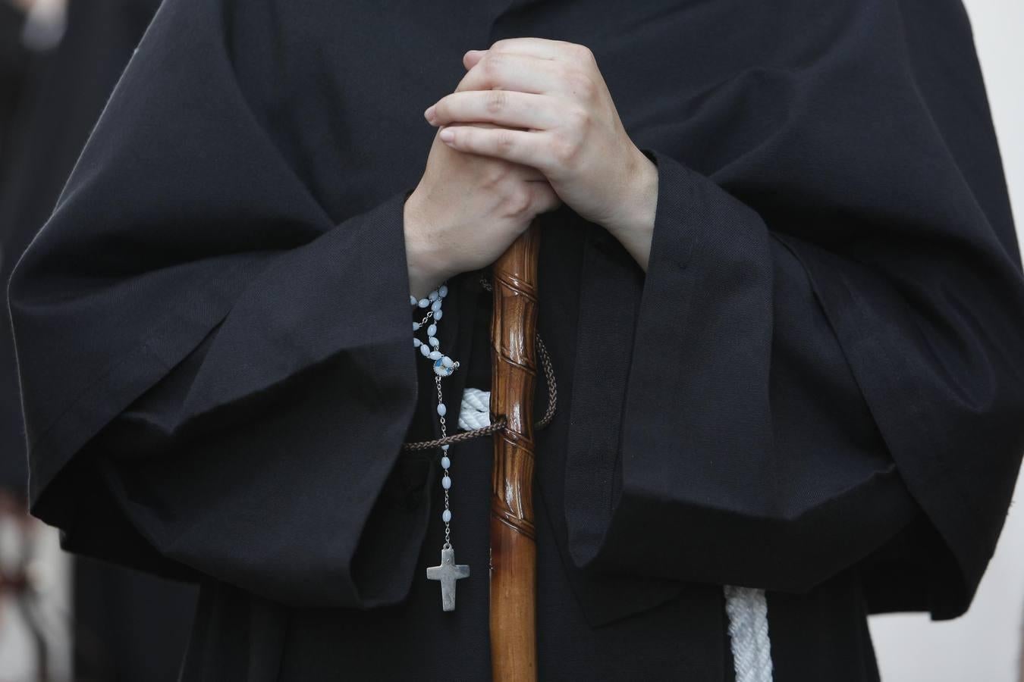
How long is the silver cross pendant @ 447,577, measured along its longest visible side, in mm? 45
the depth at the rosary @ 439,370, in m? 1.256
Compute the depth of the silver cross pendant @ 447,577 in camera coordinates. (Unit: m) 1.240
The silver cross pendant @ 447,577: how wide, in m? 0.028
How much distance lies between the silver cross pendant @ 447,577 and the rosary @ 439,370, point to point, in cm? 14.3
